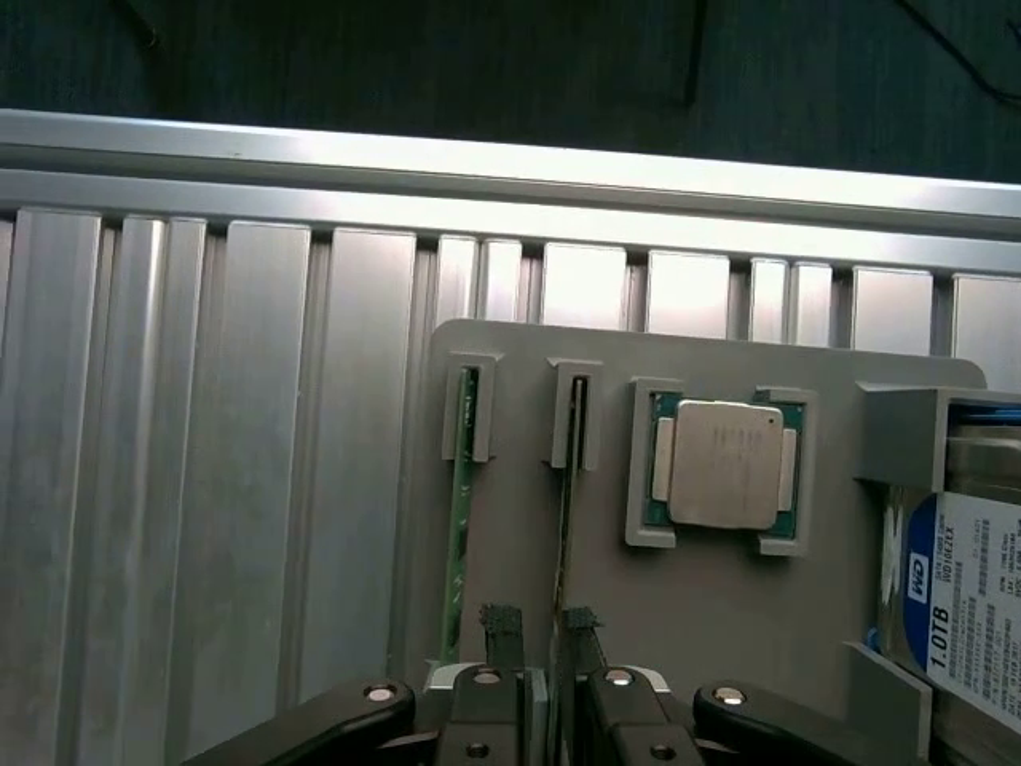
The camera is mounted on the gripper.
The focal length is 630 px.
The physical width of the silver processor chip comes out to 3.7 centimetres.
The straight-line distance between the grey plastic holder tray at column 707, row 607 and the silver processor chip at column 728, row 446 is 6.0 centimetres.
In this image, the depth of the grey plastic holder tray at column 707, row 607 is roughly 22.6 centimetres.
